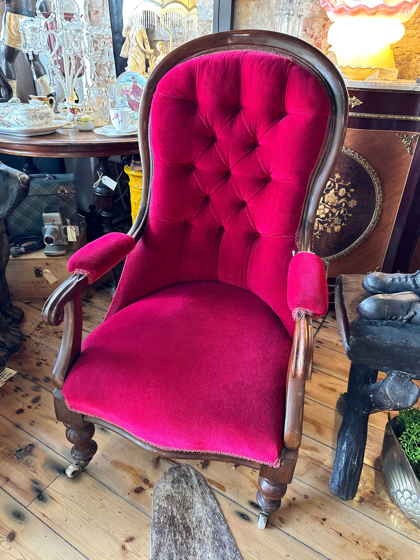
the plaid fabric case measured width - 0.36 m
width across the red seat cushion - 0.51 m
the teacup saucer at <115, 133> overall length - 0.16 m
